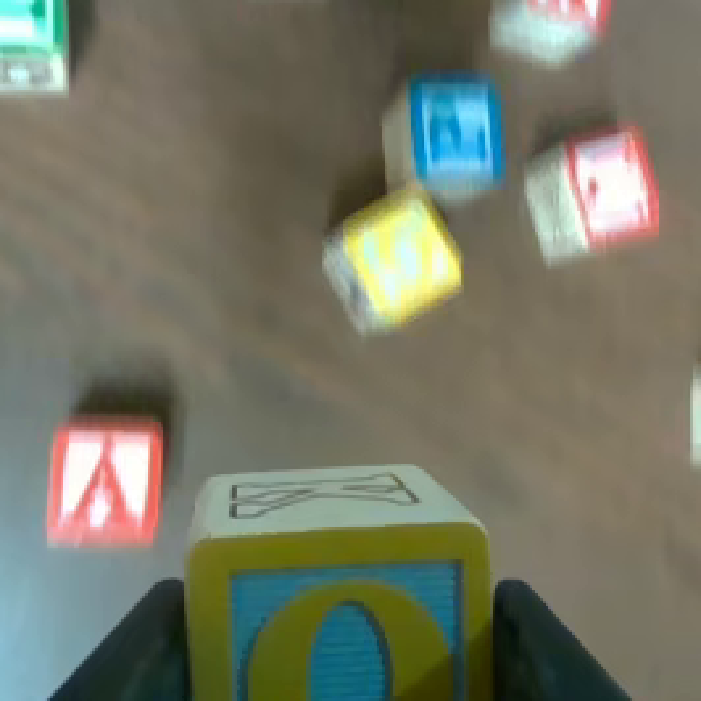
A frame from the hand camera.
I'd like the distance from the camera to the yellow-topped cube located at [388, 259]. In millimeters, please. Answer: 262 mm
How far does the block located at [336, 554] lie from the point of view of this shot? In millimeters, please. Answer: 81 mm
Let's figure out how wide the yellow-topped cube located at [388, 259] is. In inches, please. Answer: 1.6 in
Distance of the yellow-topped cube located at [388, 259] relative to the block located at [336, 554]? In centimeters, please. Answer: 18.7 cm
